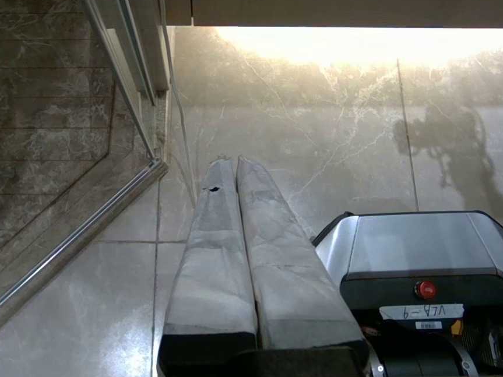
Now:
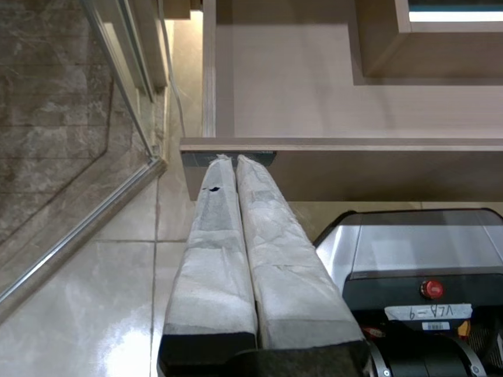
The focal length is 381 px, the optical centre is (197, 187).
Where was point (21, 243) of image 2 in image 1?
[25, 243]
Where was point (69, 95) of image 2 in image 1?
[72, 98]
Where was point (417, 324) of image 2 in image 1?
[410, 323]
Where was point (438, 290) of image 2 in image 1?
[431, 290]
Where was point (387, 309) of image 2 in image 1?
[381, 308]
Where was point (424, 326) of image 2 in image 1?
[417, 325]
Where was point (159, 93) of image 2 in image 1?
[161, 97]
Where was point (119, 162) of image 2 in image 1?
[121, 165]
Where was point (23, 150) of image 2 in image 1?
[27, 152]
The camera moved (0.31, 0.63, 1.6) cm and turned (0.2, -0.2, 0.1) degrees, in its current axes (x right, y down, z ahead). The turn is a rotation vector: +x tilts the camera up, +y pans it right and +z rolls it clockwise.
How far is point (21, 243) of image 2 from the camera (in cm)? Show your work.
In image 1: (25, 243)
Lens distortion: small
With the camera's turn undone = (25, 243) rotated by (-0.2, 0.2, -0.1) degrees = (27, 245)
Parallax in x = 27 - 21 = 6 px, too small to triangulate
Estimated depth: about 74.0 cm
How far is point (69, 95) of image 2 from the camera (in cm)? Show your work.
In image 1: (72, 98)
Lens distortion: small
With the camera's turn undone = (72, 98) rotated by (-0.2, 0.2, -0.1) degrees = (73, 100)
Parallax in y = 100 - 95 = 5 px, too small to triangulate
Estimated depth: about 83.0 cm
